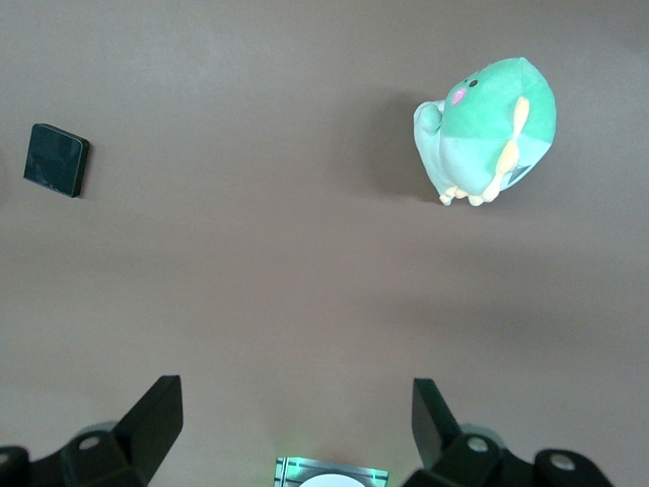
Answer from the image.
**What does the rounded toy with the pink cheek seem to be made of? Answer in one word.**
Fabric

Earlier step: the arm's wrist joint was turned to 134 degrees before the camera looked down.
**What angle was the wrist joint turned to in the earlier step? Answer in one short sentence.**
The wrist joint was turned to 134 degrees.

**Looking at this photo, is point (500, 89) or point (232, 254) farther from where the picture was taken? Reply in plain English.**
Between point (500, 89) and point (232, 254), the one lying at greater depth is point (232, 254).

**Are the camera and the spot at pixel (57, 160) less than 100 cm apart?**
Yes

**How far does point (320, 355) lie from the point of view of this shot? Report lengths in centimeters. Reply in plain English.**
Seen from the camera, point (320, 355) lies at a depth of 61.0 cm.

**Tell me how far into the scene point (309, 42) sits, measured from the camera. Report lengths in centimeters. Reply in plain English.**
Point (309, 42) sits 49.9 cm from the camera.

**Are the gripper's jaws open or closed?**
Open, with a wide gap

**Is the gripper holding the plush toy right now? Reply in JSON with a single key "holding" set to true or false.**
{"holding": false}

